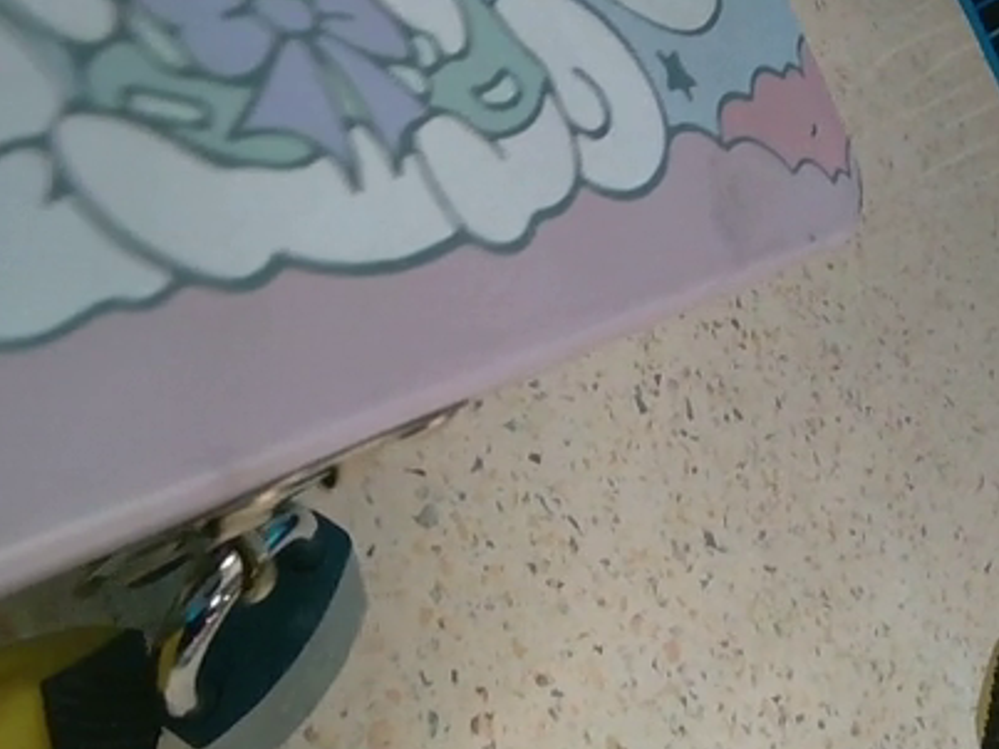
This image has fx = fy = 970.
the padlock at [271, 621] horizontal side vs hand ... Left
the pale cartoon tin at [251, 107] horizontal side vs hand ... Left
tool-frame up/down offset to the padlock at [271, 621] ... 4 mm up
